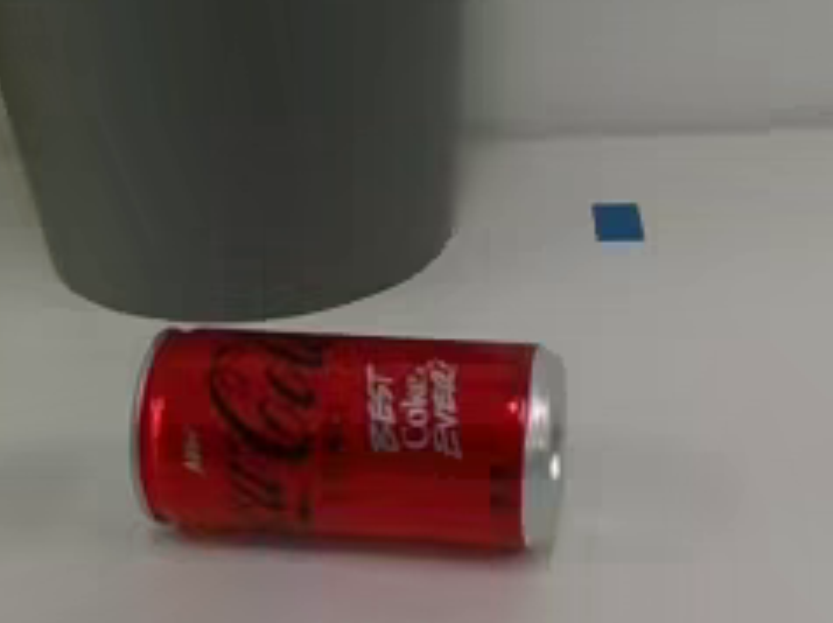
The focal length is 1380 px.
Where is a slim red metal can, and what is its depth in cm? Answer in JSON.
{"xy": [348, 442], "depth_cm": 33.5}
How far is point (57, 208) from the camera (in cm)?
48.3
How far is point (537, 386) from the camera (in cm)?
33.7
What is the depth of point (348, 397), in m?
0.34
